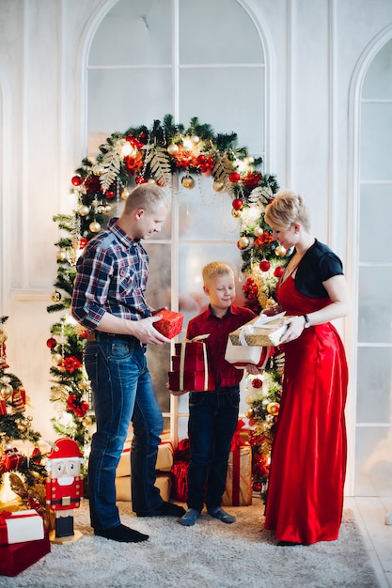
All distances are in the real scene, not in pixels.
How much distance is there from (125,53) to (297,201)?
5.15 feet

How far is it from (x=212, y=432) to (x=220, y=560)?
26.3 inches

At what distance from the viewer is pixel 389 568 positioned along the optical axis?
2.87 metres

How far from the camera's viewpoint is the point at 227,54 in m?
3.84

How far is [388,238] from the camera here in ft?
12.5

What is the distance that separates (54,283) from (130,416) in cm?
105

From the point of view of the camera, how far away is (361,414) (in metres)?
3.87

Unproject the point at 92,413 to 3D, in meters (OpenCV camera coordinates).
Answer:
(-0.61, 0.71, 3.82)

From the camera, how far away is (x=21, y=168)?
153 inches

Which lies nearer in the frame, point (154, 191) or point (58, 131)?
point (154, 191)

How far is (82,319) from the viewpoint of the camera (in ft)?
9.77

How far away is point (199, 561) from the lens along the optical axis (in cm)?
290

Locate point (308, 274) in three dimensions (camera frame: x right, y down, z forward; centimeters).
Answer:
(52, -9, 302)

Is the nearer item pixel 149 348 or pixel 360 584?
pixel 360 584

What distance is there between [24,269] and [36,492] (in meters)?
1.32

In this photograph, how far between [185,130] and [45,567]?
2414 mm

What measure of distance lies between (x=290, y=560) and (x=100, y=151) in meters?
2.46

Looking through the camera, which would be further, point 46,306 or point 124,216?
point 46,306

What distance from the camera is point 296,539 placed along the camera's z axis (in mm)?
3047

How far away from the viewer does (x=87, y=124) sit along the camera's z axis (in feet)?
12.7

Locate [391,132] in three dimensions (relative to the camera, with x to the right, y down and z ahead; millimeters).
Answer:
(1140, -940, 3789)
